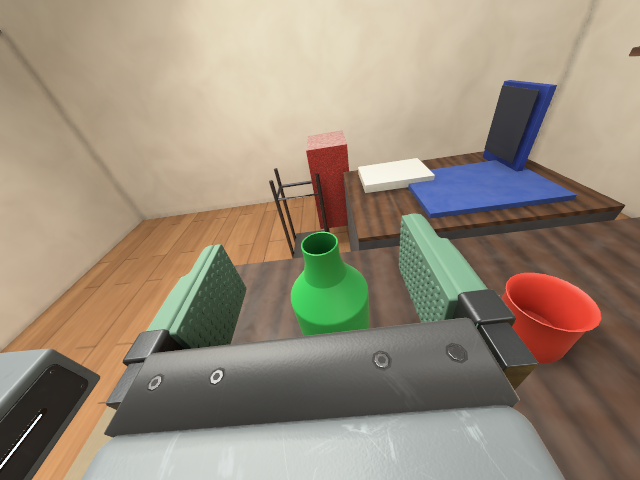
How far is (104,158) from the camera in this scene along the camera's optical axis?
2.155 metres

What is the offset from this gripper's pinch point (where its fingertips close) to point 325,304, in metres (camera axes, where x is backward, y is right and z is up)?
(-0.098, 0.008, -0.055)

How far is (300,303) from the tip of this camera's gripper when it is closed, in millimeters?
127

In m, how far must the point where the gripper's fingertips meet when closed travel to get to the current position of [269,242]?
1.802

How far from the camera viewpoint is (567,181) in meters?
0.879

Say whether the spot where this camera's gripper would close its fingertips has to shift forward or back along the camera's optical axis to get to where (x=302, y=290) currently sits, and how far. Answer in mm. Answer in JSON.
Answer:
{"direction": "forward", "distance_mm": 112}

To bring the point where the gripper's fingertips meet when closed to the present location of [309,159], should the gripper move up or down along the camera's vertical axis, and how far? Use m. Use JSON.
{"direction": "up", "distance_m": 0.448}

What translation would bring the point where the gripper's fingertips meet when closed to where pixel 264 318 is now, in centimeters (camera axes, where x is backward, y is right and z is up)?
(-30.6, -10.3, -14.0)

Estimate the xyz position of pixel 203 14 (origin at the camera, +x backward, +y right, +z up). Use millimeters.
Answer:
(-1562, -793, 1535)

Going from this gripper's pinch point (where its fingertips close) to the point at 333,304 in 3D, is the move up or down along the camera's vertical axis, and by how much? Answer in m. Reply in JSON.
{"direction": "down", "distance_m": 0.055}

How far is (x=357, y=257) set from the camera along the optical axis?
0.528 m

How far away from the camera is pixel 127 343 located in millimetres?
1326

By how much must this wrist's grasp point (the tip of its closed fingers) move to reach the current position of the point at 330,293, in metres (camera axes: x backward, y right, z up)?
(-0.097, 0.013, -0.044)

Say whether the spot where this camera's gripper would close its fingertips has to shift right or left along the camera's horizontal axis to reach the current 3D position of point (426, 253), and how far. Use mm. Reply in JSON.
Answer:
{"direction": "right", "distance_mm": 45}

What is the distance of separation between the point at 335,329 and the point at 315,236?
0.097 metres

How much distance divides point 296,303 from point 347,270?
0.066 metres

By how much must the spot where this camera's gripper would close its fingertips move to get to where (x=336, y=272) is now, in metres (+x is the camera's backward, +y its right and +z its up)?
(-0.095, 0.019, -0.023)

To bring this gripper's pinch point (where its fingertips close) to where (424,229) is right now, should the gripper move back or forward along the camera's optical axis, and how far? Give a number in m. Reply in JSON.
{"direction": "back", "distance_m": 0.029}

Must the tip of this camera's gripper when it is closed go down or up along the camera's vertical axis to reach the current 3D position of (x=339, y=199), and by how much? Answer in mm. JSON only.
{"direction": "up", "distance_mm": 257}

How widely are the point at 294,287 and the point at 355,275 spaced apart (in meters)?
0.071
